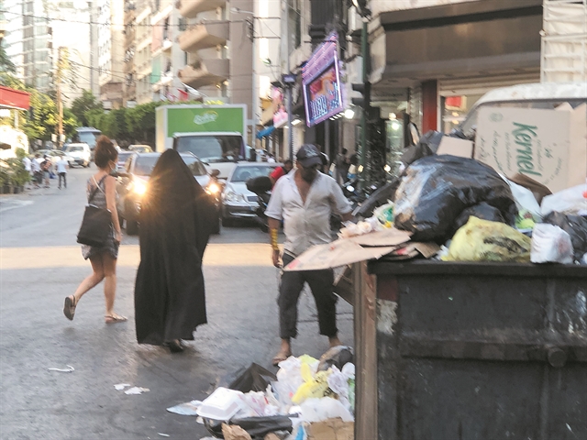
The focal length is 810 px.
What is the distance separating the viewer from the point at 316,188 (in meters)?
6.66

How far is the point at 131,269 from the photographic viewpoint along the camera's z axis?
1233 centimetres

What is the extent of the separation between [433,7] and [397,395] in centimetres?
1403

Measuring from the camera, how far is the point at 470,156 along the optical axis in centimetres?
453

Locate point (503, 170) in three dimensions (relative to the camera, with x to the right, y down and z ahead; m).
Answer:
(1.11, -0.26, 4.29)

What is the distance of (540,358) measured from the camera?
2.84m

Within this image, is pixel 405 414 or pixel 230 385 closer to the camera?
pixel 405 414

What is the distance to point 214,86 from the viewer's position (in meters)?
63.4

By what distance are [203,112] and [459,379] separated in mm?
24590

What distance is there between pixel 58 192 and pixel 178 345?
29760 millimetres

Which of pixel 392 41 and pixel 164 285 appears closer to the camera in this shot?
pixel 164 285

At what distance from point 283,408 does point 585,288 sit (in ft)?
8.49

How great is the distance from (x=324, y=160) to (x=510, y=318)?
13.2 feet

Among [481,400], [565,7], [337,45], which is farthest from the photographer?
[337,45]

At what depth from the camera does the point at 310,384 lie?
4.80 metres

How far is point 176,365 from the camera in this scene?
6754 mm

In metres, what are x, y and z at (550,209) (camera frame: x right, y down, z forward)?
(1.16, -0.05, 3.67)

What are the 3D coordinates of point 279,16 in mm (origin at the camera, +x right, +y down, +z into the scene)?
(-759, -10896, 43281)

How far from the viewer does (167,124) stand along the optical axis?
27.0 meters

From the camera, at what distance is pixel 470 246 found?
9.77ft

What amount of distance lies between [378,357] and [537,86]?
15.3 ft

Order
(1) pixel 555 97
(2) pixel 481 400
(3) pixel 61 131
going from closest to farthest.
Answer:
(2) pixel 481 400 < (1) pixel 555 97 < (3) pixel 61 131

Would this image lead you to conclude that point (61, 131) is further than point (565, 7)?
Yes
